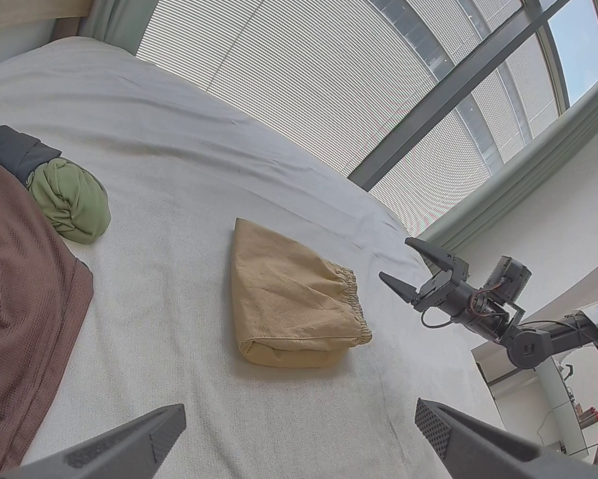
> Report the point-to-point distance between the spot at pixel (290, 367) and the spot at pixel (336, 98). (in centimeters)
130.0cm
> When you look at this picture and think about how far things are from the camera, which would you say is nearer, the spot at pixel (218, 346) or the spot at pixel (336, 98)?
the spot at pixel (218, 346)
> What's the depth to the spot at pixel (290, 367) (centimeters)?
31.1cm
